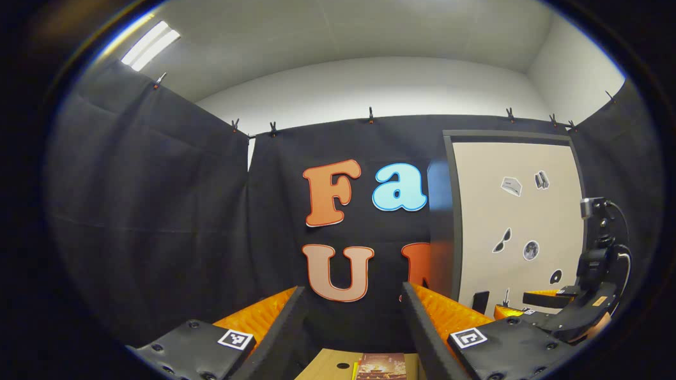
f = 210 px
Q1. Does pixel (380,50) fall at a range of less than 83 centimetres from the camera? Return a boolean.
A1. false

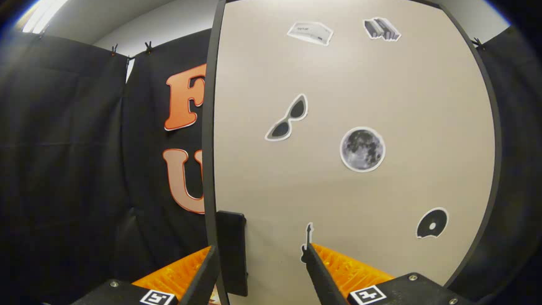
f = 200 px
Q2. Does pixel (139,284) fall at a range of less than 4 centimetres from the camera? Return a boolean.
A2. false

